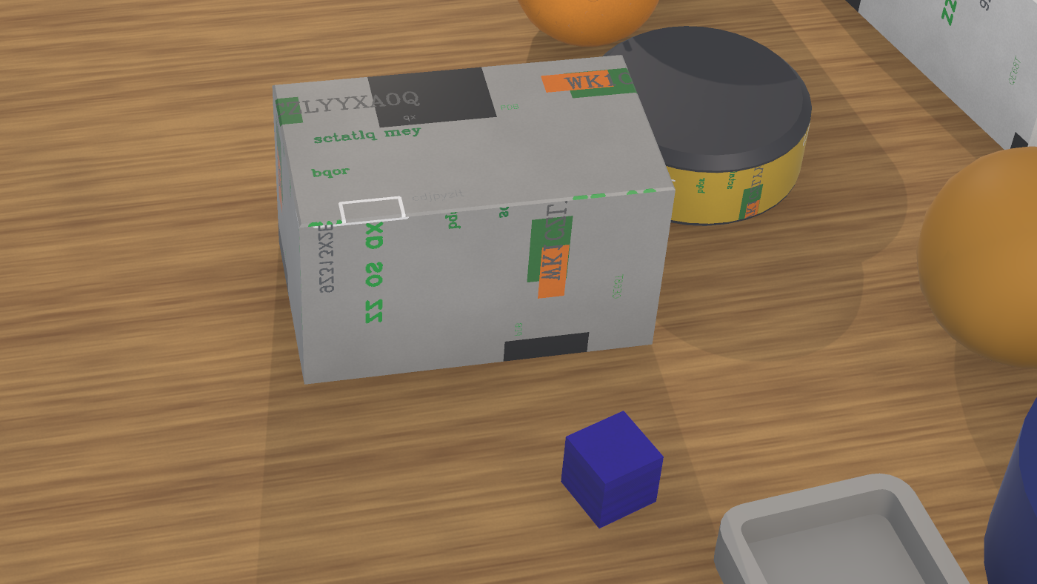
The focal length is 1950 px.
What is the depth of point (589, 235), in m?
0.639
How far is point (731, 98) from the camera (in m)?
0.729
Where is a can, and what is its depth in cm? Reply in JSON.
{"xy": [720, 119], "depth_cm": 72.0}
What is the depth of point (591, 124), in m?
0.652
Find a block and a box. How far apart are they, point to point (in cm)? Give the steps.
Block: at (611, 469), depth ≈ 61.4 cm
Box: at (469, 216), depth ≈ 62.2 cm
Offset across the image ≈ 9.2 cm
Depth offset = 62.2 - 61.4 = 0.8 cm
Total distance = √(offset across the image² + depth offset²) = √(9.2² + 0.8²) = 9.2 cm
